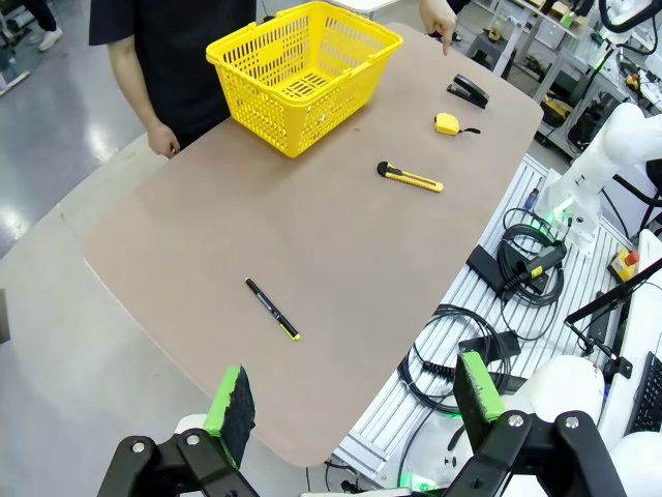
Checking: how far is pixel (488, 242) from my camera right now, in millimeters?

898 mm.

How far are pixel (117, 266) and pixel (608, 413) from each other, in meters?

1.111 m.

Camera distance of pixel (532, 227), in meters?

0.929 m.

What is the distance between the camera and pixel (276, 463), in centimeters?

123.6 cm.

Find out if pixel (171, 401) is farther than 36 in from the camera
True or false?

True.

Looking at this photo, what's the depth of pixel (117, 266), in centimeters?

60.6 cm.

